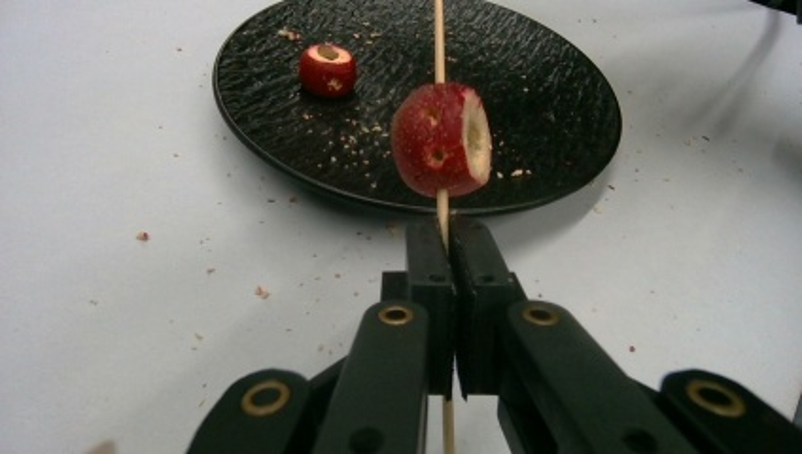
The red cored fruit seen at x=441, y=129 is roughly two centimetres across.
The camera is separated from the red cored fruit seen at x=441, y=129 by eight centimetres.
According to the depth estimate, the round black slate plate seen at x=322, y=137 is eighteen centimetres from the camera.
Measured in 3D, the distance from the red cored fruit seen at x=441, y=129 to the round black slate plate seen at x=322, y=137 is eleven centimetres.
